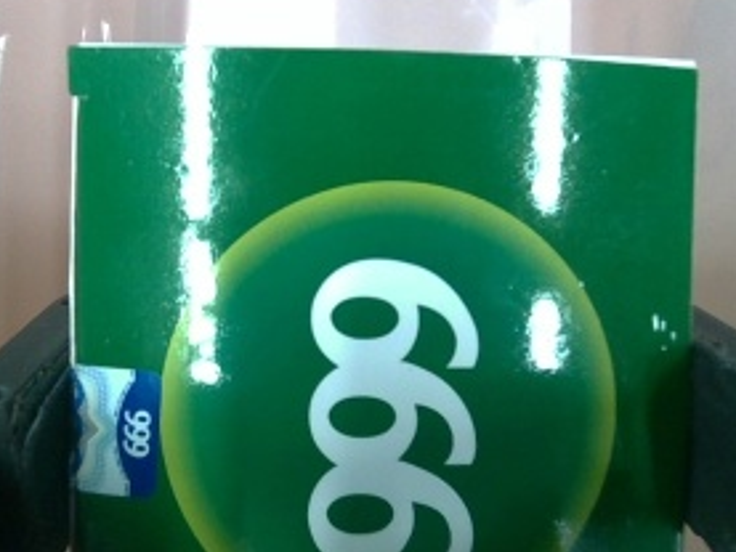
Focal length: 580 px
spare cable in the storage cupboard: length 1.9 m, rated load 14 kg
is the camera less than 0.039 m away from the green box at (381, 319)
No

Depth to the surface at (142, 27), please. I need it in m. Answer in a sentence.
The surface at (142, 27) has a depth from the camera of 0.184 m.

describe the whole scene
A shiny green carton fills most of the view, with a big circle and pale numerals printed on its face and bright reflections running down it. Dark gripper fingers show at the left and right edges. The background is blurry, pale and pinkish-beige, with what looks like some clear plastic near the top.

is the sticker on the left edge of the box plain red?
No, it's blue and silvery-white with a pattern and small white digits.

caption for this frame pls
A glossy green box with a lime-edged circle and large sideways numerals, seen close up between two dark gripper fingers.

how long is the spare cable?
The spare cable is 1.9 m long.

